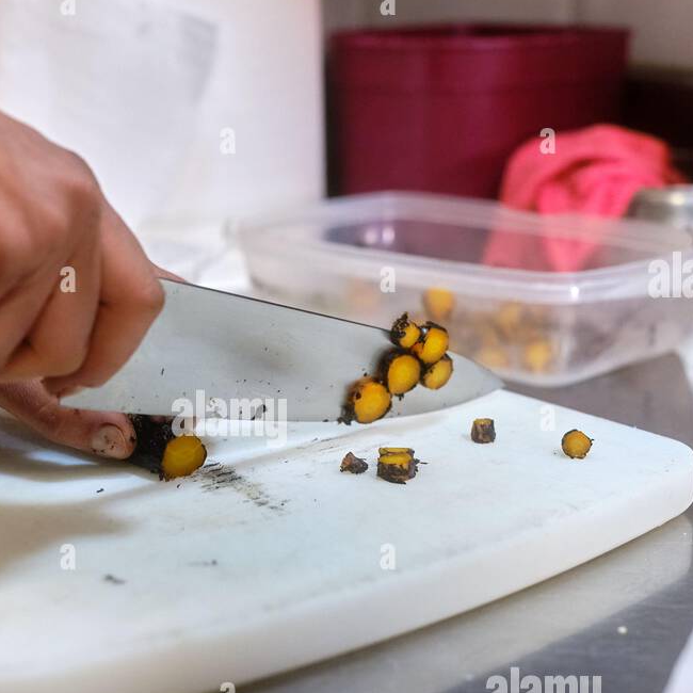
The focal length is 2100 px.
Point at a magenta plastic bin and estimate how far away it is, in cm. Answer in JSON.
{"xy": [463, 99], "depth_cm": 119.7}
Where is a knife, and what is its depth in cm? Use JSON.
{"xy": [167, 355], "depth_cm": 84.6}
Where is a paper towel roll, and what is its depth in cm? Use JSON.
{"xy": [160, 55], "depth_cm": 116.2}
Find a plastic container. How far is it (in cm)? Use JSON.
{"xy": [486, 276], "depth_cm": 99.2}
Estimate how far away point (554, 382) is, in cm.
99.3
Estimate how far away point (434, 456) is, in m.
0.857
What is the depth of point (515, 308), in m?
0.988
